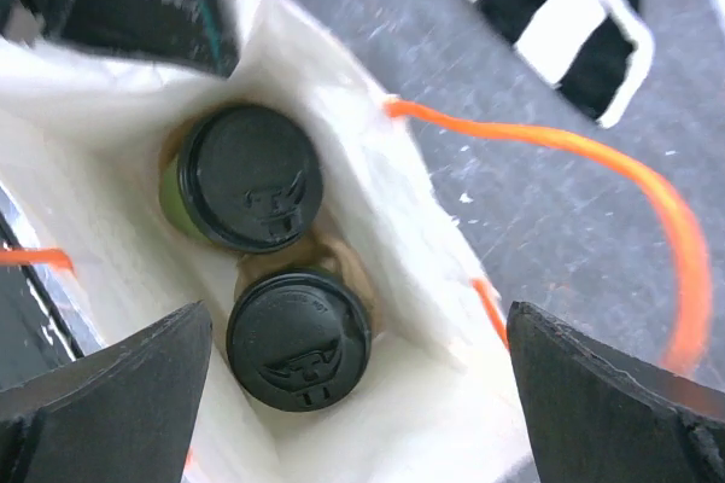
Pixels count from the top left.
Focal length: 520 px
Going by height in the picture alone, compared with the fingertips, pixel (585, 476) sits lower.
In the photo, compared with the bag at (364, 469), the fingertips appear higher.
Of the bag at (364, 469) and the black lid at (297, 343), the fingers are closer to the bag.
